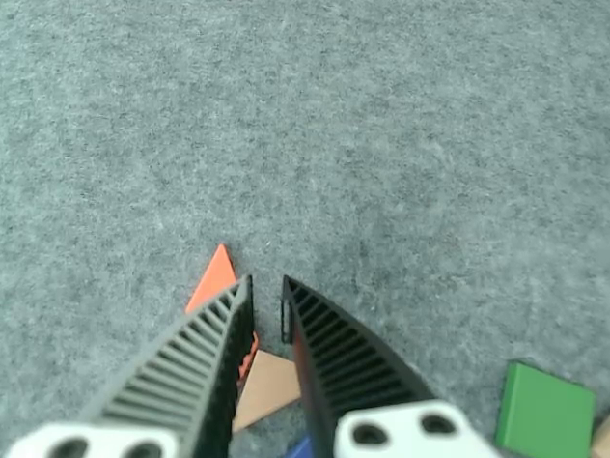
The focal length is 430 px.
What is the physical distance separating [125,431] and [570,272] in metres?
0.220

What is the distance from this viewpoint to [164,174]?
219mm

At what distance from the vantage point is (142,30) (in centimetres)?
25.5

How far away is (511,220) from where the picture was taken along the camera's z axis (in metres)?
0.228

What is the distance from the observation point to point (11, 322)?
185 millimetres

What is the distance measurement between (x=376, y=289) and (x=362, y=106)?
0.106m

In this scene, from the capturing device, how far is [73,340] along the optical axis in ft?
0.604

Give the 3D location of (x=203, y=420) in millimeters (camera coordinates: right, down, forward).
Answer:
(-19, 35, 80)

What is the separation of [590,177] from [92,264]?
263 mm

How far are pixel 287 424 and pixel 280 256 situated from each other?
7.3 cm

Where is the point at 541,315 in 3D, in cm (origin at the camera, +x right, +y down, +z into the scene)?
(11.3, 4.1, 20.9)

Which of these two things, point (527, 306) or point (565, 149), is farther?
point (565, 149)

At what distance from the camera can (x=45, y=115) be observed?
0.226m

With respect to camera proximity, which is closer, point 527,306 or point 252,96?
point 527,306

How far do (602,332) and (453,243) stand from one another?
0.263 ft

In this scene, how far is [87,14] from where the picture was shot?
25.6 centimetres

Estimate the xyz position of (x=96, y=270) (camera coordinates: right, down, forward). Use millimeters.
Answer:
(-94, 18, 197)

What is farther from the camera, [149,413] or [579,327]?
[579,327]

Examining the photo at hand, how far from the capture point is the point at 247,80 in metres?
0.247

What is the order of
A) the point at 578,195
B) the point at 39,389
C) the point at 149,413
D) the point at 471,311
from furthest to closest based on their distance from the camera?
1. the point at 578,195
2. the point at 471,311
3. the point at 39,389
4. the point at 149,413

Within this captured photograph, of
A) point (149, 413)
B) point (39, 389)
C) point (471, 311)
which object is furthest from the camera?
point (471, 311)

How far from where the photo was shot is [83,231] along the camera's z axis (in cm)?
20.4

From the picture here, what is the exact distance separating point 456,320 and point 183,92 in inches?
7.24
